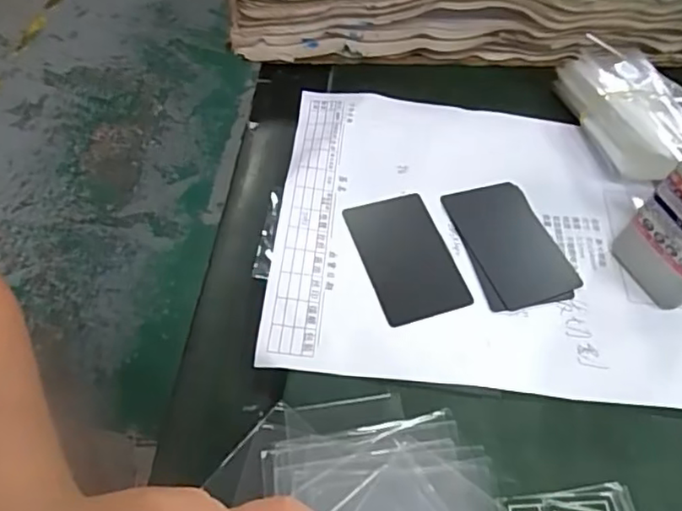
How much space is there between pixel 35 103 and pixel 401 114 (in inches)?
53.44

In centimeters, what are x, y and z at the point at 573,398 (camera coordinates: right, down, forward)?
(12.3, 7.4, 32.8)

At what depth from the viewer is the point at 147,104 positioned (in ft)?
4.902

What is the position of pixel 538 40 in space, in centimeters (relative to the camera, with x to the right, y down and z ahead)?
(15.4, -16.9, 45.7)

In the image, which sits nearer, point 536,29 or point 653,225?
point 653,225

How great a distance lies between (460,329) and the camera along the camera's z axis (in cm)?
34.5

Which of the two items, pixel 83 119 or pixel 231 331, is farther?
pixel 83 119

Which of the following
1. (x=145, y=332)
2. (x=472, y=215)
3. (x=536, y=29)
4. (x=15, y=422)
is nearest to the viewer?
(x=15, y=422)

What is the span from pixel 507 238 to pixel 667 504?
0.162 metres

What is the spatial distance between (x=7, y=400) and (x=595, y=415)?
0.290 meters

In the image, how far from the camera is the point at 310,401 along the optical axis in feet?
1.034

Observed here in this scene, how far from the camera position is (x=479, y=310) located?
1.157 ft

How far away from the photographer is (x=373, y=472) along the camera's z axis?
0.982ft

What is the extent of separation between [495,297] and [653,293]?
9.7 centimetres

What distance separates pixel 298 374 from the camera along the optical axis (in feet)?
1.060

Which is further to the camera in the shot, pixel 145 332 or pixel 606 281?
pixel 145 332

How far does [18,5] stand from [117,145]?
2.085 ft

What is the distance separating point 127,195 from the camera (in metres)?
1.343

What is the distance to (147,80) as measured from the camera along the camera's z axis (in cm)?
156.1

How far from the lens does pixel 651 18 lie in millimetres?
442

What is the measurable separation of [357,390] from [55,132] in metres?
1.365

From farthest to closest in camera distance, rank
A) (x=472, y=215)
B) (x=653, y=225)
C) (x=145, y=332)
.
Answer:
(x=145, y=332)
(x=472, y=215)
(x=653, y=225)

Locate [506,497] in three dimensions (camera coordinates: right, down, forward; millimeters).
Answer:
(78, 112, 296)
